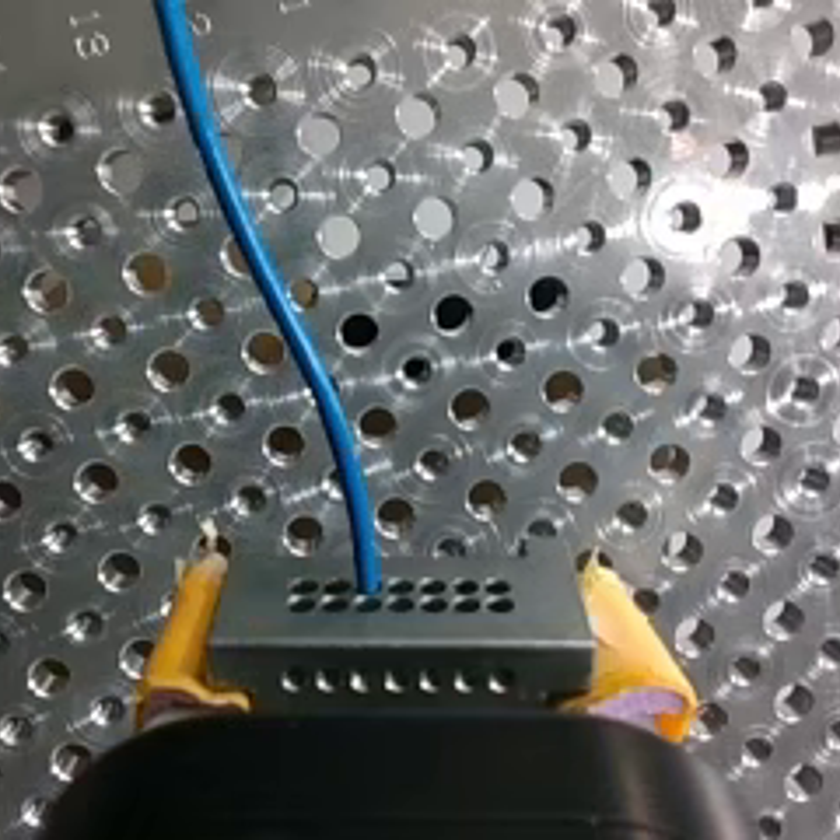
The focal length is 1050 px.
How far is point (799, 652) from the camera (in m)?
0.236
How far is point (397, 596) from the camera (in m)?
0.119
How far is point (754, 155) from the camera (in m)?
0.214
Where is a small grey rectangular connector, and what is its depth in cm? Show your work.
Position in the image: (470, 635)
Edge pixels: (211, 636), (589, 629)
Apparent span = sqrt((589 - 211)**2 + (636 - 629)**2) = 378 px
Physical span ~ 4.1 cm
Distance from the camera = focal length * physical span / apparent span = 1050 * 4.1 / 378 = 11.4 cm
